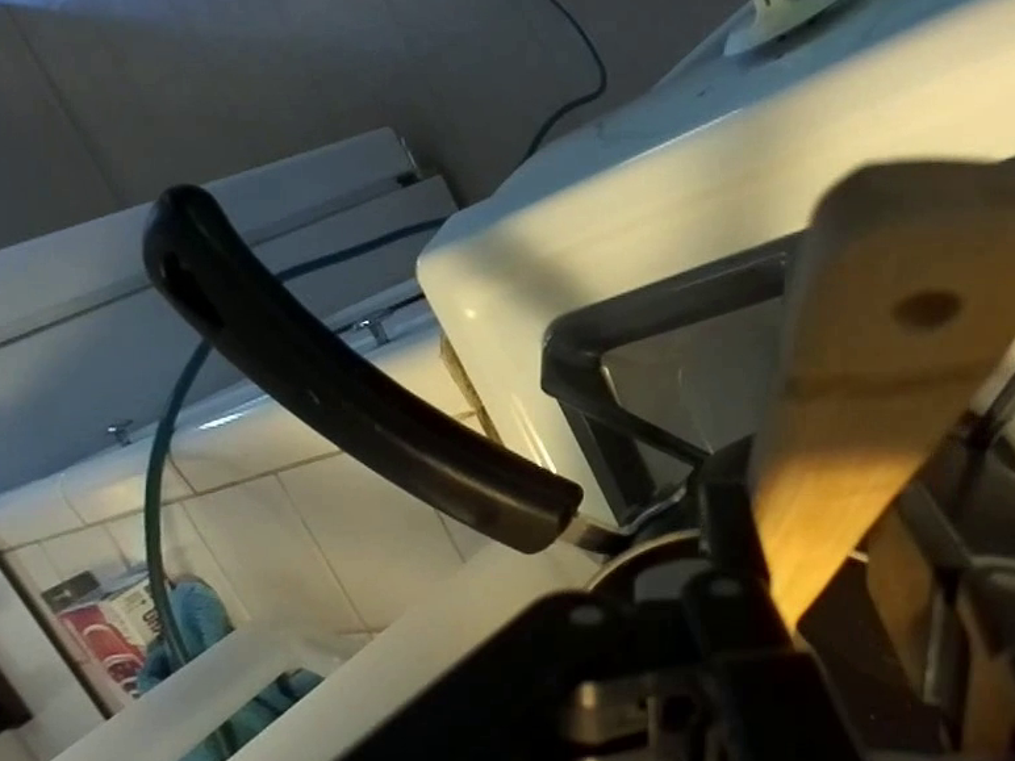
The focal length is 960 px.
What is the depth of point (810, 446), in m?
0.136
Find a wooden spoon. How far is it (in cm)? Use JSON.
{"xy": [927, 264], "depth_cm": 10.3}
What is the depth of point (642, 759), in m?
0.122
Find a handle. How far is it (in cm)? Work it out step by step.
Location: (476, 481)
Opposite edges: (149, 223), (552, 541)
Span in the image = √((552 - 149)² + (541 - 223)²) = 513 px
Real span ≈ 15.2 cm
Depth = focal length × real span / span in the image = 960 × 15.2 / 513 = 28.4 cm
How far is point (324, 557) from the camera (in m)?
0.572
